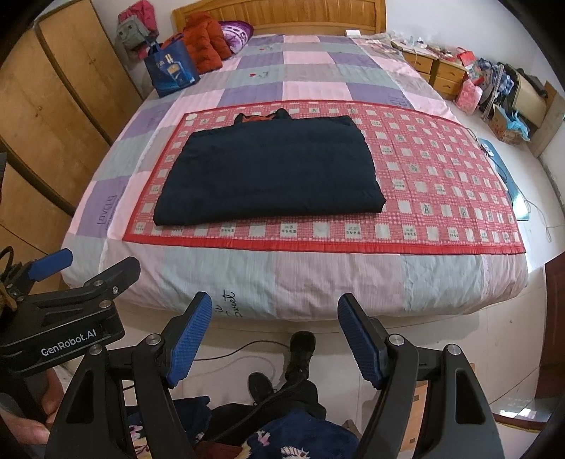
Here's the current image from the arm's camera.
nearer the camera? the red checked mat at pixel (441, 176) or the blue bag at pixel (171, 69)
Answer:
The red checked mat.
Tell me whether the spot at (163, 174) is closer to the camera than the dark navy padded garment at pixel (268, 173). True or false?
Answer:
False.
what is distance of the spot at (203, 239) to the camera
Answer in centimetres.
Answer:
55.8 centimetres.
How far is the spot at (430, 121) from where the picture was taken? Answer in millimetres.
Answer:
700 millimetres.
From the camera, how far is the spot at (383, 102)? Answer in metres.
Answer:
0.764 metres.
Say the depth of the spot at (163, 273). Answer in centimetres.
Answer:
53.1 centimetres.
